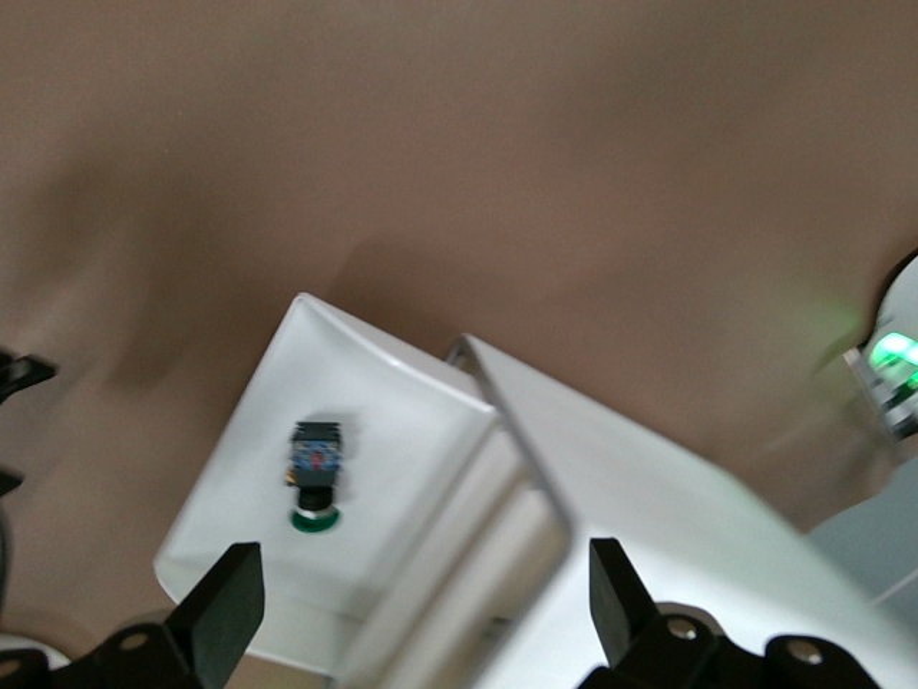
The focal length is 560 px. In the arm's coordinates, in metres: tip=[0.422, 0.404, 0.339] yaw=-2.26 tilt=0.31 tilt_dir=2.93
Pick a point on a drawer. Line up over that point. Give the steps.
Drawer: at (237, 495)
Spot straight below the gripper: (388, 268)
Error right in the image ~ -0.140 m
Error up in the image ~ -0.179 m
Image right, in the arm's axes = (cos(yaw), sin(yaw)) = (cos(-2.26), sin(-2.26)) = (-0.636, -0.772)
Image up, in the arm's axes = (-sin(yaw), cos(yaw)) = (0.772, -0.636)
Move = error right * image right + error up * image up = -0.140 * (-0.636, -0.772) + (-0.179) * (0.772, -0.636) = (-0.049, 0.222) m
New position = tip + move = (0.422, 0.404) + (-0.049, 0.222) = (0.373, 0.626) m
Distance to move = sqrt((-0.049)**2 + 0.222**2) = 0.227 m
Lined up before the move (within 0.02 m)? 0.227 >= 0.02, so no
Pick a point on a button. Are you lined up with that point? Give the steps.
Button: at (317, 475)
Spot straight below the gripper: (388, 268)
Error right in the image ~ -0.067 m
Error up in the image ~ -0.147 m
Image right, in the arm's axes = (cos(yaw), sin(yaw)) = (cos(-2.26), sin(-2.26)) = (-0.636, -0.772)
Image up, in the arm's axes = (-sin(yaw), cos(yaw)) = (0.772, -0.636)
Move = error right * image right + error up * image up = -0.067 * (-0.636, -0.772) + (-0.147) * (0.772, -0.636) = (-0.071, 0.145) m
New position = tip + move = (0.422, 0.404) + (-0.071, 0.145) = (0.351, 0.549) m
Distance to move = sqrt((-0.071)**2 + 0.145**2) = 0.161 m
Lined up (within 0.02 m)? 0.161 >= 0.02, so no
